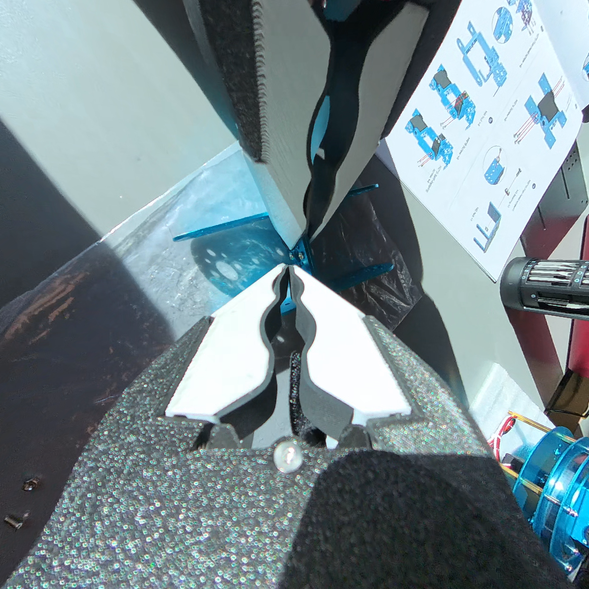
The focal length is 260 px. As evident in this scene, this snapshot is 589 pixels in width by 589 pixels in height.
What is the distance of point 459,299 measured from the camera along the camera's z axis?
9.57 inches

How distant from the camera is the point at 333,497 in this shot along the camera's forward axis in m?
0.046

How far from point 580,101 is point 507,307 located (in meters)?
0.220

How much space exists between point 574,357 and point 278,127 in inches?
18.21

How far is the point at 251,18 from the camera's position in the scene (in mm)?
63

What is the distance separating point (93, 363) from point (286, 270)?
0.110m

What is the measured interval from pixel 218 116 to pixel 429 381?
161 millimetres

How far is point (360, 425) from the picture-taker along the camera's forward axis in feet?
0.199

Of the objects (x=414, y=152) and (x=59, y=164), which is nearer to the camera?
(x=59, y=164)

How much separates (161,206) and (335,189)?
9.1 centimetres

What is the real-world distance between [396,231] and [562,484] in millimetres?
254

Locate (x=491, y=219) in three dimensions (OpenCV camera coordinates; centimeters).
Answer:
(18.7, -7.1, 24.4)

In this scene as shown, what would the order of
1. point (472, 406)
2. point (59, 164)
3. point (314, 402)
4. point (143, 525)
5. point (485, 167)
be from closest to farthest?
1. point (143, 525)
2. point (314, 402)
3. point (59, 164)
4. point (485, 167)
5. point (472, 406)

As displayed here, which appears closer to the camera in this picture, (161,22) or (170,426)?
(170,426)

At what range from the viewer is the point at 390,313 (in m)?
0.210

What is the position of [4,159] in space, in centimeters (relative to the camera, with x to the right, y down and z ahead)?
(-12.4, -5.8, 10.7)

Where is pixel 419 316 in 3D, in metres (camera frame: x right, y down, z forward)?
(0.109, 0.020, 0.224)

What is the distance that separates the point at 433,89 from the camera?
19.5 centimetres

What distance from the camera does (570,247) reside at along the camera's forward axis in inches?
12.24

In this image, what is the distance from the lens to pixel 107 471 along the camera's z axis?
52 mm

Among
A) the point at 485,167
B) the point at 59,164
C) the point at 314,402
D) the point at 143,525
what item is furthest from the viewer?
the point at 485,167

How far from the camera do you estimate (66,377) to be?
12.6 centimetres

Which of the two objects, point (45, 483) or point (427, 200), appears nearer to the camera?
point (45, 483)
